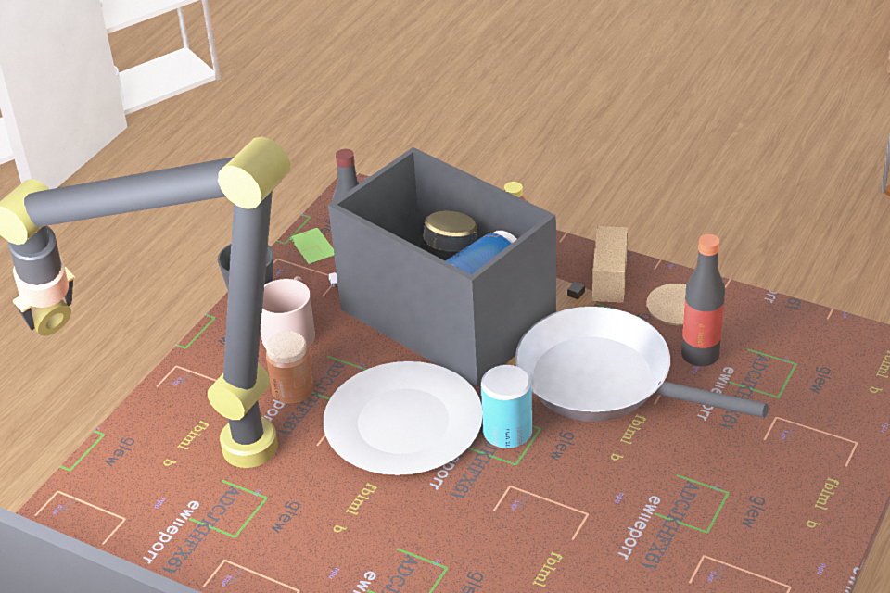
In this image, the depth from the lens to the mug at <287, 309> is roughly 2.6 meters.
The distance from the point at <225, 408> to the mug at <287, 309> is 0.3 meters.
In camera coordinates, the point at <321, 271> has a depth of 2.7 meters.
